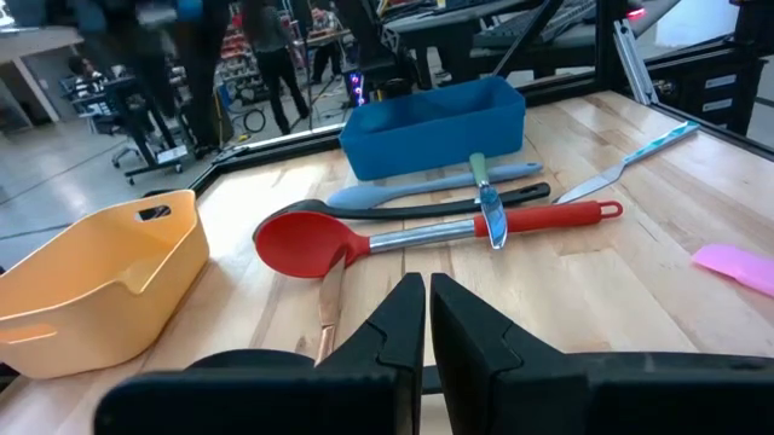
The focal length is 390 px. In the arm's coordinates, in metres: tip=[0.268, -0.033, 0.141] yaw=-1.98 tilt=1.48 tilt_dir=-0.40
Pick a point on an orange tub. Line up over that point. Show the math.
Orange tub: pixel (81, 319)
Where the gripper would land: below the image
Error right in the image ≈ -0.265 m
Error up in the image ≈ 0.144 m
Image right, in the arm's axes = (cos(yaw), sin(yaw)) = (cos(-1.98), sin(-1.98)) = (-0.398, -0.917)
Image up, in the arm's axes = (-sin(yaw), cos(yaw)) = (0.917, -0.398)
Move = error right × image right + error up × image up = -0.265 × (-0.398, -0.917) + 0.144 × (0.917, -0.398) = (0.238, 0.186) m
New position = tip + move = (0.268, -0.033) + (0.238, 0.186) = (0.506, 0.153) m
Length of the move = √(0.238² + 0.186²) = 0.302 m
Already lined up (within 0.02 m)? 0.302 ≥ 0.02, so no
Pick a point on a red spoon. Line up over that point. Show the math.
Red spoon: pixel (299, 237)
Where the gripper would land: below the image
Error right in the image ≈ -0.118 m
Error up in the image ≈ 0.250 m
Image right, in the arm's axes = (cos(yaw), sin(yaw)) = (cos(-1.98), sin(-1.98)) = (-0.398, -0.917)
Image up, in the arm's axes = (-sin(yaw), cos(yaw)) = (0.917, -0.398)
Move = error right × image right + error up × image up = -0.118 × (-0.398, -0.917) + 0.250 × (0.917, -0.398) = (0.276, 0.009) m
New position = tip + move = (0.268, -0.033) + (0.276, 0.009) = (0.544, -0.024) m
Length of the move = √(0.276² + 0.009²) = 0.276 m
Already lined up (within 0.02 m)? 0.276 ≥ 0.02, so no
